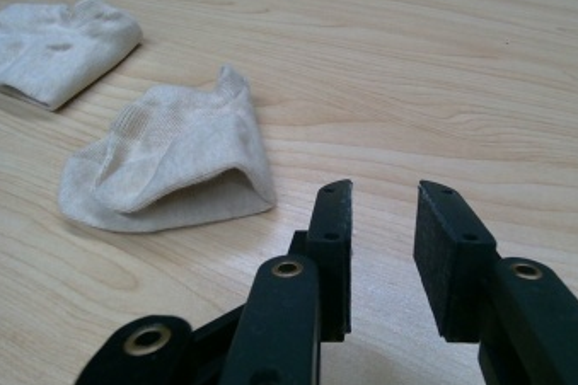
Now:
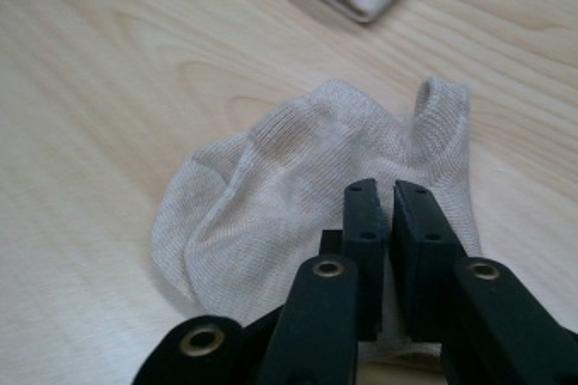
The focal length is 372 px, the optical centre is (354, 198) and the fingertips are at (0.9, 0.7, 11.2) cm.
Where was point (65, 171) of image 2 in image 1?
out of view
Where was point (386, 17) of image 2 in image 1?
[77, 102]
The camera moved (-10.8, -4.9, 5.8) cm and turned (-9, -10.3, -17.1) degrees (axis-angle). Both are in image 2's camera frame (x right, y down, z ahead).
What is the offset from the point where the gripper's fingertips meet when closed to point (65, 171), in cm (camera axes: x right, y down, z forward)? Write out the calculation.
Same point in image 1: out of view, so can't triangulate
Depth ~ 12.4 cm
Right of the camera = (x - centre x) * depth / focal length = (65 - 354) * 12.4 / 372 = -9.6 cm
Down from the camera = (y - centre y) * depth / focal length = (171 - 198) * 12.4 / 372 = -0.9 cm
Offset = (right, down, depth) - fingertips = (-9.6, -0.9, 12.4) - (0.9, 0.7, 11.2) = (-10.5, -1.6, 1.2) cm
Would the fingertips close on that exact spot? no
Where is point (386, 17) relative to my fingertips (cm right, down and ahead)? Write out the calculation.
Same point in image 1: (77, 102)
Lens distortion: small
Without the rotation = (77, 102) rotated by (9, 10.3, 17.1) degrees = (200, -16)
Parallax in x = 200 - 386 = -186 px
Pixels from centre = 200 - 354 = -154 px
Depth = (focal length * move right - pixels from centre * move ahead) / parallax = (372 * (-10.8) - (-154) * 5.8) / (-186) = (-4017.6 - (-893.2)) / (-186) = -3124.4 / (-186) = 16.8 cm
Right of the camera = (x - centre x) * depth / focal length = (386 - 354) * 16.8 / 372 = 1.4 cm
Down from the camera = (y - centre y) * depth / focal length = (17 - 198) * 16.8 / 372 = -8.2 cm
Offset = (right, down, depth) - fingertips = (1.4, -8.2, 16.8) - (0.9, 0.7, 11.2) = (0.5, -8.9, 5.6) cm
Would the fingertips close on that exact spot? no
